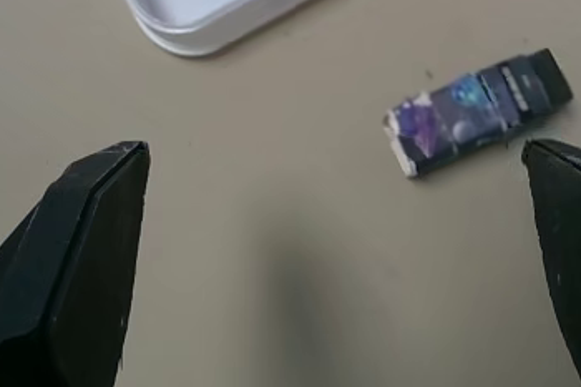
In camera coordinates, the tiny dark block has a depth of 15.9 centimetres.
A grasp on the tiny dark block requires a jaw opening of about 1.8 centimetres.
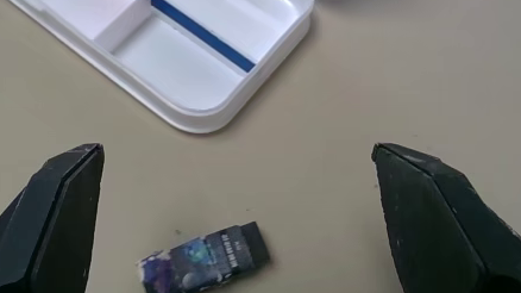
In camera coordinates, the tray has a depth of 20.0 centimetres.
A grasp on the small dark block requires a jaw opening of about 1.7 centimetres.
